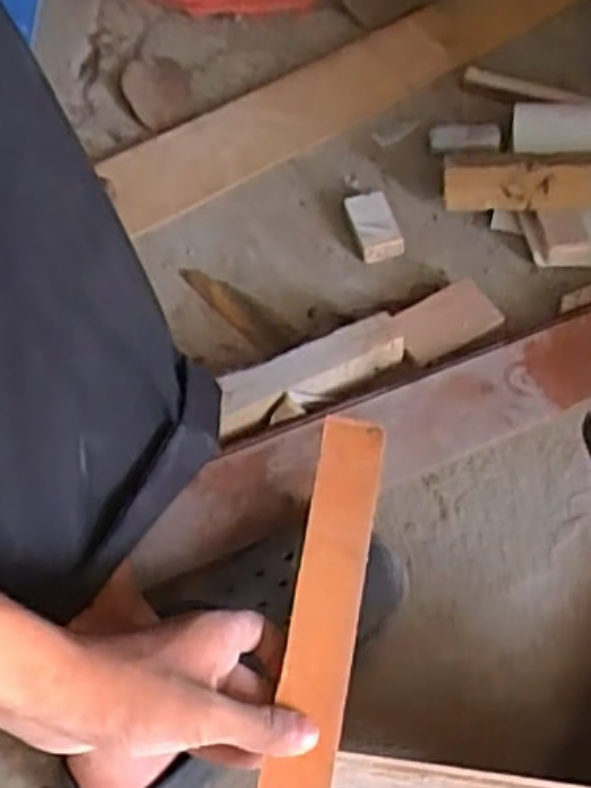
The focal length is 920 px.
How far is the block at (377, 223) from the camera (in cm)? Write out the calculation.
Endpoints: (361, 193), (386, 261)
Actual size ≈ 7.0 cm
Apparent size = sqrt((386 - 361)^2 + (261 - 193)^2) = 72 px
Distance from the camera = focal length * actual size / apparent size = 920 * 7.0 / 72 = 89.4 cm
